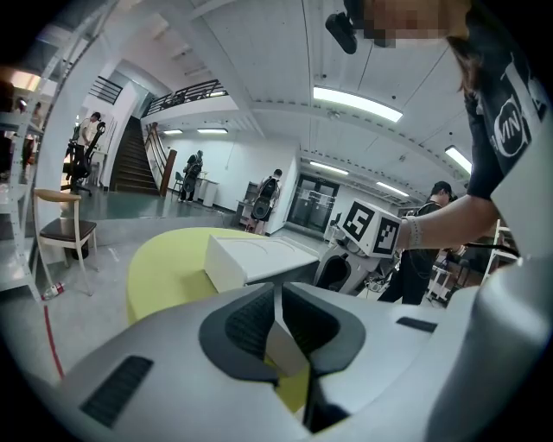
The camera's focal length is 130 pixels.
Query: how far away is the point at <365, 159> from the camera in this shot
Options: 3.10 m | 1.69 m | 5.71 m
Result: 3.10 m
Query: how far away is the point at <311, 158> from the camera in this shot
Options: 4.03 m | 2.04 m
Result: 4.03 m
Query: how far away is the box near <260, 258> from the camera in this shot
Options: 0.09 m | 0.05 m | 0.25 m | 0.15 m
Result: 0.25 m
